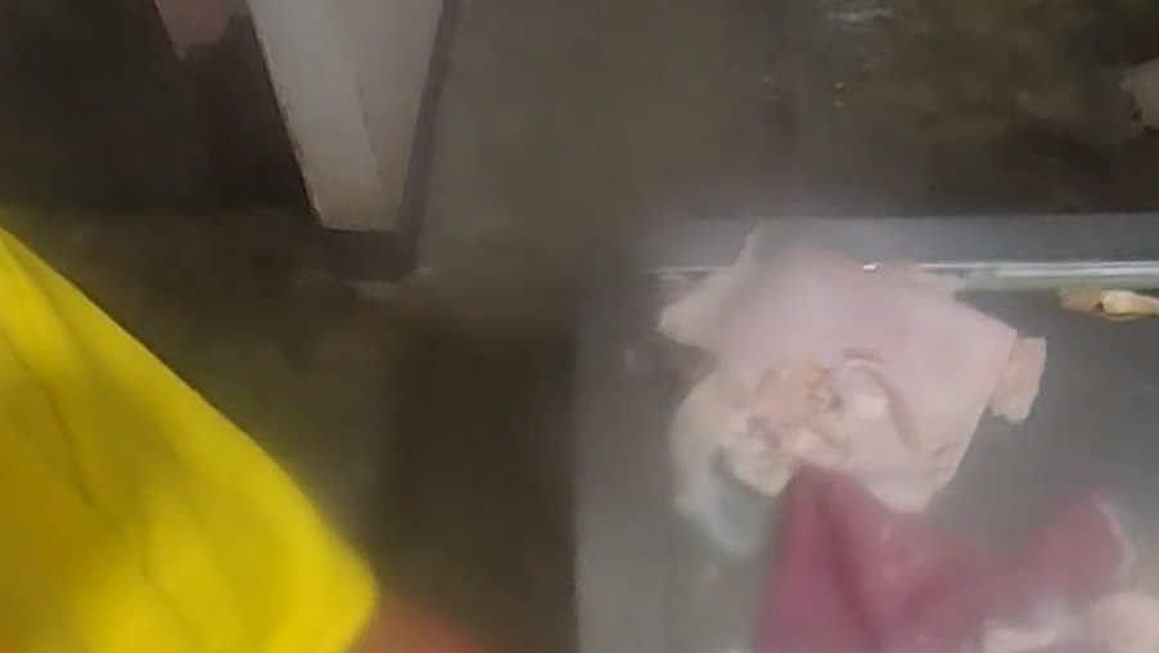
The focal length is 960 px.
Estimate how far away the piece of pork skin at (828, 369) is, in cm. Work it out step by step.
Endpoints: (658, 328), (1030, 410)
Physical size ≈ 26.5 cm
Size in the image = √((1030 - 658)² + (410 - 328)²) = 381 px
Depth = focal length · physical size / size in the image = 960 · 26.5 / 381 = 66.8 cm
